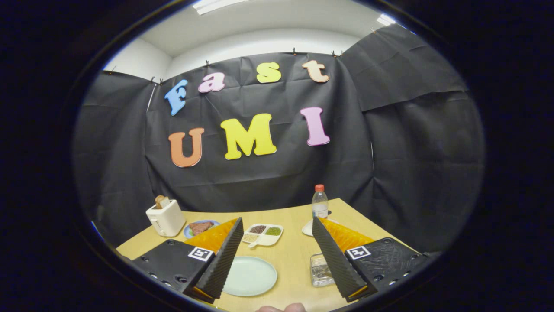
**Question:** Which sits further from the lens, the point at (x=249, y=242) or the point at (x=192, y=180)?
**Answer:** point at (x=192, y=180)

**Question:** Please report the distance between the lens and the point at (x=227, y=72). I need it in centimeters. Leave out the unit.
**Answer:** 89.4

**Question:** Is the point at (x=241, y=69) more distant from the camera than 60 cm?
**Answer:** Yes.

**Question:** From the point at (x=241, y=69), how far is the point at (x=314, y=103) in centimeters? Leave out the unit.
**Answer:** 71.2

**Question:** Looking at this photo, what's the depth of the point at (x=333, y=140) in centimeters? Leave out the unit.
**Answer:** 98.0

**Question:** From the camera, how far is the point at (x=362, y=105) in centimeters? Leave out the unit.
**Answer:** 92.0

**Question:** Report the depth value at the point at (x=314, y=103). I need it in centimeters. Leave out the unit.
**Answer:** 98.2

